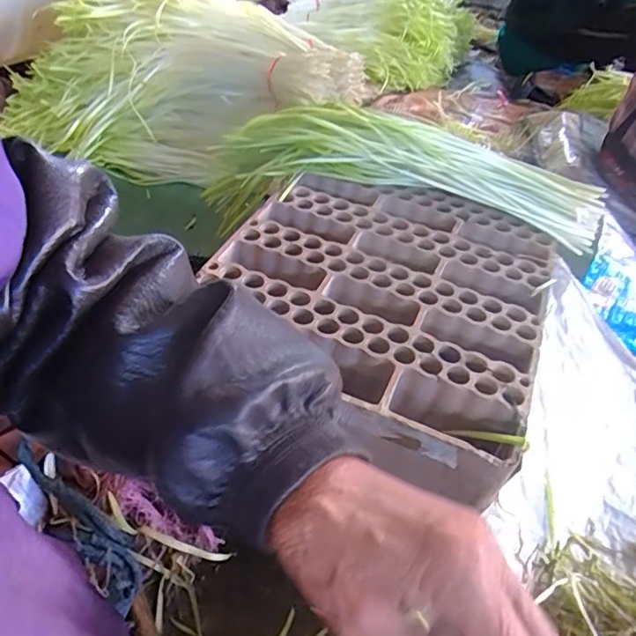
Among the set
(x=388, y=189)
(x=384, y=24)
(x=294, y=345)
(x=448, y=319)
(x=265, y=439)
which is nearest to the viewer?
(x=265, y=439)

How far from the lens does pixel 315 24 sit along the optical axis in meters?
1.907

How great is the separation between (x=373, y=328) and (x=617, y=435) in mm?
431

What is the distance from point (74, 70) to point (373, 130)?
0.645m

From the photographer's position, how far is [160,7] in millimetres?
997

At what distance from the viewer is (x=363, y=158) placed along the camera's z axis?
0.666 metres

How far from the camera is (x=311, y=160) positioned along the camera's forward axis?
0.672m

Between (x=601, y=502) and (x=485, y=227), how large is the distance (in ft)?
1.223

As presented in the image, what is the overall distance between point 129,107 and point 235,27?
25.3cm

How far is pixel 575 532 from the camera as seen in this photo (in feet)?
2.108

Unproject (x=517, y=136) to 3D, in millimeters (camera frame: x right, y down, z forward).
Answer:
(510, -465, 1398)

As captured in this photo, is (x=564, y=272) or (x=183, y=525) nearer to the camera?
(x=183, y=525)

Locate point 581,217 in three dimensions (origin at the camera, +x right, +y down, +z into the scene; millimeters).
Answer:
(333, -127, 689)

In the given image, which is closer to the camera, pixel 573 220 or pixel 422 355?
pixel 422 355

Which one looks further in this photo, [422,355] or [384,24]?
[384,24]

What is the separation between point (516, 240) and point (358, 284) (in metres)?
0.221

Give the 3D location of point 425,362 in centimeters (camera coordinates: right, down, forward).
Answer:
(9.5, 3.9, 48.4)

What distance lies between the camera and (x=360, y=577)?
0.192 meters

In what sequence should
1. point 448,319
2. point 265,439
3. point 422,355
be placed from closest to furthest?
point 265,439
point 422,355
point 448,319

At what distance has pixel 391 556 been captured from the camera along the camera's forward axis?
0.192 metres

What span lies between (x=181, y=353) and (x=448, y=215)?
1.645 ft

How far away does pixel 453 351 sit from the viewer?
499mm

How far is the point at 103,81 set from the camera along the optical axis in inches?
38.33
